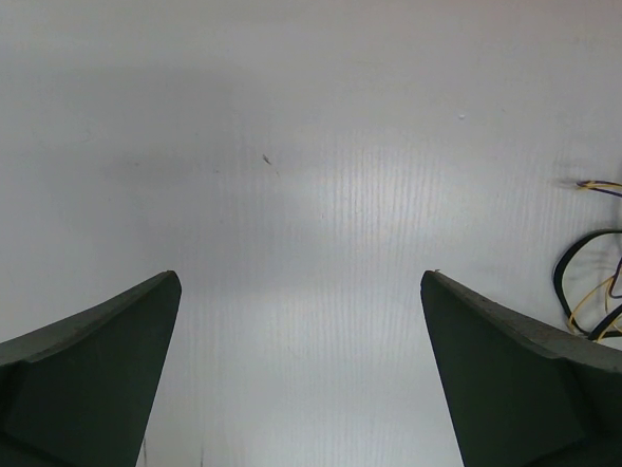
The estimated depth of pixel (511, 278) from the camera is 31 centimetres.
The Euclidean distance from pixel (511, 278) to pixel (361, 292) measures 11 centimetres.
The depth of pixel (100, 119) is 26 centimetres.
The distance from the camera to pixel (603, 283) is 32 centimetres.
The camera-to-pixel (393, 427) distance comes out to 32 centimetres.
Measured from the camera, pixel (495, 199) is 30 centimetres away.
